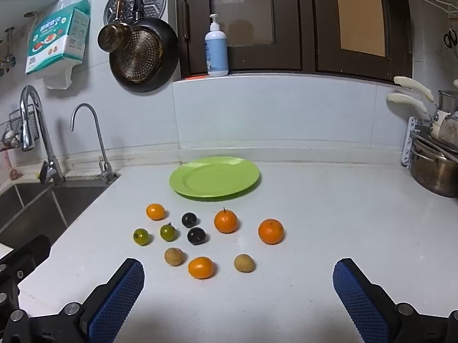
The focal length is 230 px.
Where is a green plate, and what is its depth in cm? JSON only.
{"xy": [209, 176], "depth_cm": 58.2}
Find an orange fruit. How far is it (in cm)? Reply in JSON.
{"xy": [271, 231], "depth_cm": 34.9}
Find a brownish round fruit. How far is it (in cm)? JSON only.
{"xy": [244, 263], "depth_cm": 30.4}
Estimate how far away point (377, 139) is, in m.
0.60
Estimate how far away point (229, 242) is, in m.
0.37
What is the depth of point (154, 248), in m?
0.36
